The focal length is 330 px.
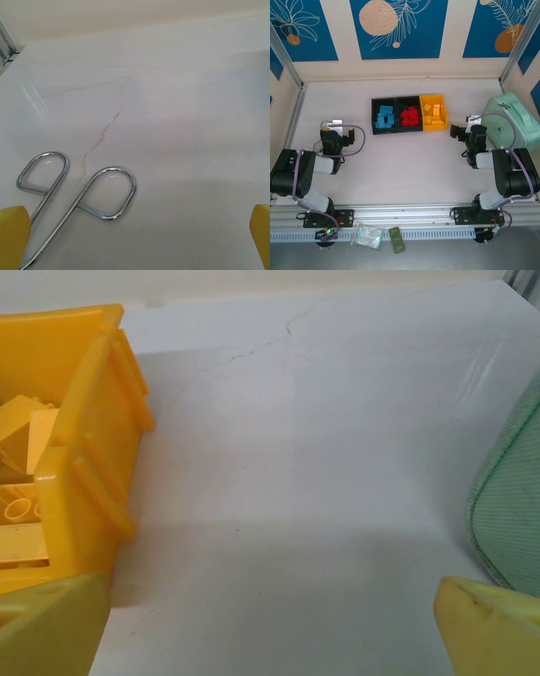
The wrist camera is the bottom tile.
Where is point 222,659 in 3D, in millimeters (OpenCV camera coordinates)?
(-20, 82, 146)

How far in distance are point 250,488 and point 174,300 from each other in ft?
1.015

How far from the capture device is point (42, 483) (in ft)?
0.387

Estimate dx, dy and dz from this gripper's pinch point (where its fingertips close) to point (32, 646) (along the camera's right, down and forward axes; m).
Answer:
(-0.049, 0.001, -0.028)

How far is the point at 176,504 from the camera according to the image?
20.0 centimetres

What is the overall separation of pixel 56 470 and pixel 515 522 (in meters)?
0.183

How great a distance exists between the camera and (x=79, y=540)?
0.437ft

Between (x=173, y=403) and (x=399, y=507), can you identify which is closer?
(x=399, y=507)

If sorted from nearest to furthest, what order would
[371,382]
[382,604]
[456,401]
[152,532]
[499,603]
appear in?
[499,603]
[382,604]
[152,532]
[456,401]
[371,382]

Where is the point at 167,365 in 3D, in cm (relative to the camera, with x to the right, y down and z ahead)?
(-9.1, -9.6, 29.7)

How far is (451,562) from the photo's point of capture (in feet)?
0.546

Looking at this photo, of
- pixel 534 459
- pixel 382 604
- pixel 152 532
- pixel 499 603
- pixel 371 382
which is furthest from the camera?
pixel 371 382

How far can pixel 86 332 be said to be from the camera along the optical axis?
0.203 metres

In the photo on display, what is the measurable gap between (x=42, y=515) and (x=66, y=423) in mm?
39

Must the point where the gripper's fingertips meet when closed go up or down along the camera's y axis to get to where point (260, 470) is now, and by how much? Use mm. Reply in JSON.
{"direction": "up", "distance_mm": 36}

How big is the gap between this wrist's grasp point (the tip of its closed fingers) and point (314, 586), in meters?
0.076

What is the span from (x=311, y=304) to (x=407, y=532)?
277mm

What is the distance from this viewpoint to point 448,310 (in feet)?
1.080

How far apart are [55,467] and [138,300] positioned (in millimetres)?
354

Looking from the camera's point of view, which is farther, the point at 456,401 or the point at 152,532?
the point at 456,401

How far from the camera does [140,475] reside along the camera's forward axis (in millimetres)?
217

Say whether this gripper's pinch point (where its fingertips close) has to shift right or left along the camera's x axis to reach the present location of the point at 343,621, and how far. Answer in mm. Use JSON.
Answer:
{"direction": "right", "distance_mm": 33}

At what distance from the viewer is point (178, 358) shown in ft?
0.996

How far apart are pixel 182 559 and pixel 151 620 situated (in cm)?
3.3

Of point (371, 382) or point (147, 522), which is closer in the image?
point (147, 522)

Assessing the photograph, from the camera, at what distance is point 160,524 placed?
0.192m

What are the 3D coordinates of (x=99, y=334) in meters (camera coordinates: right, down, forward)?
(-0.092, -0.075, 0.180)
